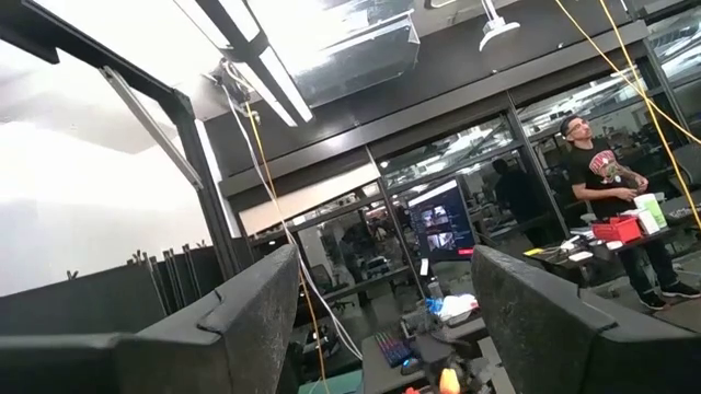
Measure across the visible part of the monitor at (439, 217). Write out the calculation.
Physical span ≈ 30.2 cm
Endpoints: (431, 190), (452, 260)
Span in pixels = sqrt((452 - 431)^2 + (260 - 190)^2) = 73 px
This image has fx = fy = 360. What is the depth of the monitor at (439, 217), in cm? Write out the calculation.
Distance from the camera = focal length * physical span / span in pixels = 360 * 30.2 / 73 = 148.9 cm
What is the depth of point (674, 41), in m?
3.587
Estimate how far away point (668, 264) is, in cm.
285.9
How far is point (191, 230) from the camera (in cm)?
323.6
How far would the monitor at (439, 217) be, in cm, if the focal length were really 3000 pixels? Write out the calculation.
Distance from the camera = focal length * physical span / span in pixels = 3000 * 30.2 / 73 = 1241.1 cm
